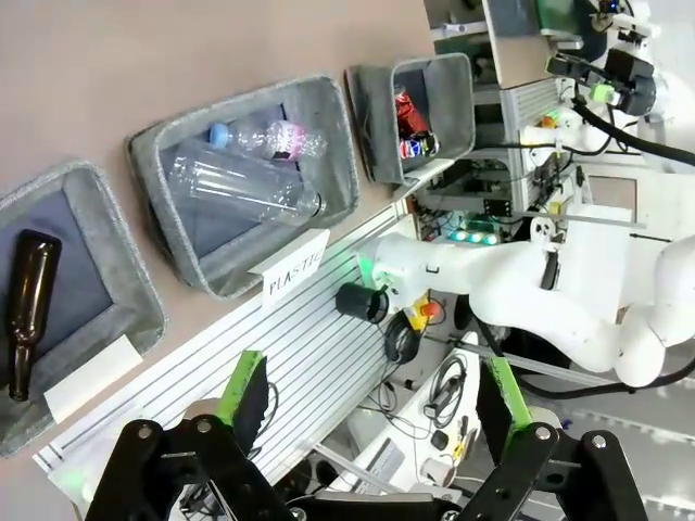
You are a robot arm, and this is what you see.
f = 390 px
Checking the basket at pixel (451, 86) against the spot at pixel (104, 143), the one with less depth is the spot at pixel (104, 143).
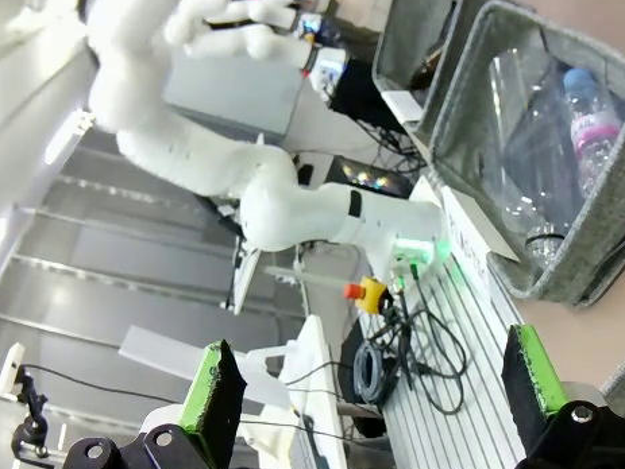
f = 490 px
Checking the spot at pixel (296, 41) against the spot at pixel (70, 326), the one with less depth is the spot at pixel (296, 41).
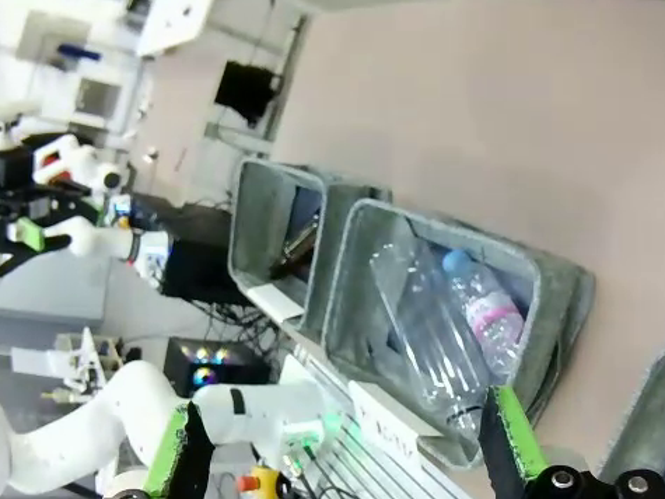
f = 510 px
Checking the spot at pixel (41, 370) against the spot at pixel (412, 230), the one with less depth is the spot at pixel (412, 230).
